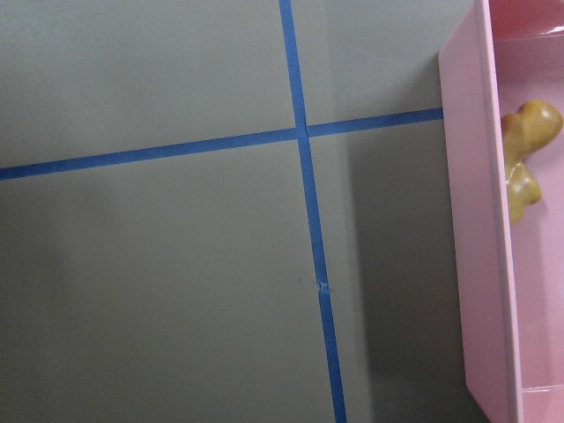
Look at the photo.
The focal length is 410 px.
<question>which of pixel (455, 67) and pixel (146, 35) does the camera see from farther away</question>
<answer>Pixel (146, 35)</answer>
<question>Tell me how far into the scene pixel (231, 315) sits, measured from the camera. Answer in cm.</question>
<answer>Around 35.7 cm</answer>
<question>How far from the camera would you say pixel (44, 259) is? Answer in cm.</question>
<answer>Around 35.9 cm</answer>
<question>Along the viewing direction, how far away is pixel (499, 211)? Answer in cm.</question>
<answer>Around 25.1 cm</answer>
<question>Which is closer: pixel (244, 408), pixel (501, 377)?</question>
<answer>Pixel (501, 377)</answer>
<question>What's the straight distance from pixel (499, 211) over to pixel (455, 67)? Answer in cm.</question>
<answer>Around 12.0 cm</answer>
